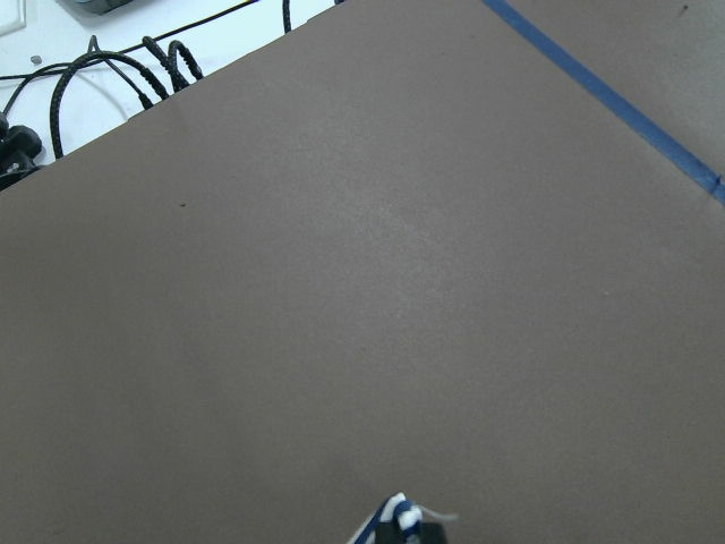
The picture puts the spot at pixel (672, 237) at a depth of 0.23 m.
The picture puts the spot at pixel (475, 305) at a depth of 0.23 m.
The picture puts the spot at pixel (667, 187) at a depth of 0.24 m.
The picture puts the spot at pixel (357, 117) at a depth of 0.29 m.
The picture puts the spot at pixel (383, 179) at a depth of 0.27 m.
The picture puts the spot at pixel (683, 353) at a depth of 0.21 m.
